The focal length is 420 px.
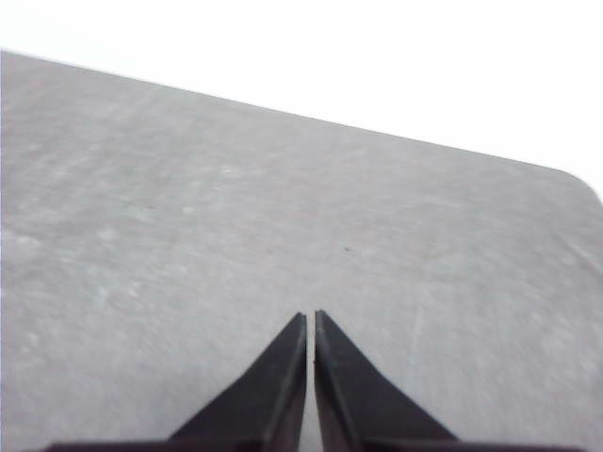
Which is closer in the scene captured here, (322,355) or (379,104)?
(322,355)

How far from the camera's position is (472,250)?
0.517 meters

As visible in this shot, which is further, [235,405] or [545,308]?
[545,308]

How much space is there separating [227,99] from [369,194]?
0.994 ft

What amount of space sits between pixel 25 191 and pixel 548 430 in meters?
0.561

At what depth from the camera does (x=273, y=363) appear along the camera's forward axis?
93 mm

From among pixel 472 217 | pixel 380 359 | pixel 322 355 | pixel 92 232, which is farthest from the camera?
pixel 472 217

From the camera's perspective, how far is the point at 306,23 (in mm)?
616

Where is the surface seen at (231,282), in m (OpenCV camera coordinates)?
(-0.077, 0.057, 0.420)

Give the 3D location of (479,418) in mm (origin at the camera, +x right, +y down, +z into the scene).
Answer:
(141, 161, 356)

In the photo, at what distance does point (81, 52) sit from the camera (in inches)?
27.25

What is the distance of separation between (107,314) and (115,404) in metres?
0.083

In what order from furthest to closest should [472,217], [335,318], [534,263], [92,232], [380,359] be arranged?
[472,217] > [534,263] > [92,232] > [335,318] > [380,359]

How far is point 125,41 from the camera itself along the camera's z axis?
67.1cm

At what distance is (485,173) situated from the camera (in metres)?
0.662

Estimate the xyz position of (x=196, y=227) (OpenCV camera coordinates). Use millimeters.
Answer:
(-125, 3, 469)

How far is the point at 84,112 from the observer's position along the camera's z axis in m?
0.603

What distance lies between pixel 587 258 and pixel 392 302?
290 millimetres

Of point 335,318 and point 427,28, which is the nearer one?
point 335,318

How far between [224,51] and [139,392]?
517 millimetres

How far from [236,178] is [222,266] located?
0.502ft

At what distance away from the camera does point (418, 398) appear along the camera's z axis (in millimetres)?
360

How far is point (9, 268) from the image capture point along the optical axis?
389 millimetres
